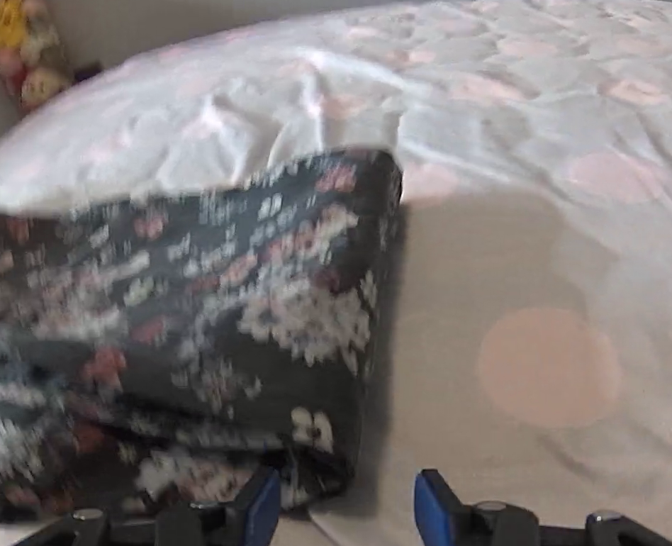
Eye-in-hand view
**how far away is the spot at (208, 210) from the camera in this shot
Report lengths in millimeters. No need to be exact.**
356

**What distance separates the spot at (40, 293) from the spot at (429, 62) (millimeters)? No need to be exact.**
496

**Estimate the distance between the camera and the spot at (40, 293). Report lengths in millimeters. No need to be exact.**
318

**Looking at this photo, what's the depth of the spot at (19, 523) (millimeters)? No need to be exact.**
219

